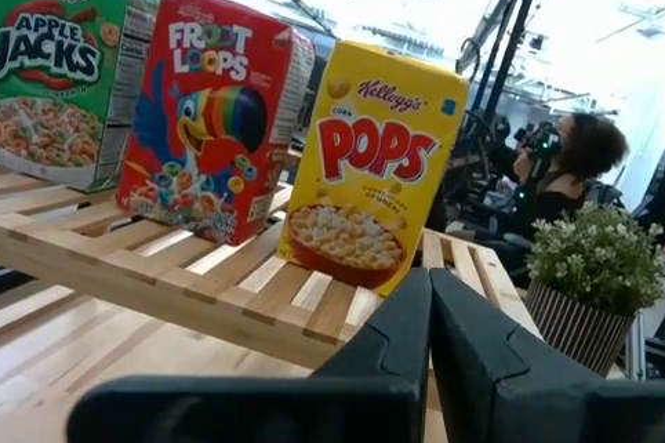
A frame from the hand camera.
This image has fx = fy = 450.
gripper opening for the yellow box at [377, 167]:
70 mm
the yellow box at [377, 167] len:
119 mm
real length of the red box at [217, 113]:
118 mm
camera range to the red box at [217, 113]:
223 mm
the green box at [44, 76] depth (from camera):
229 mm
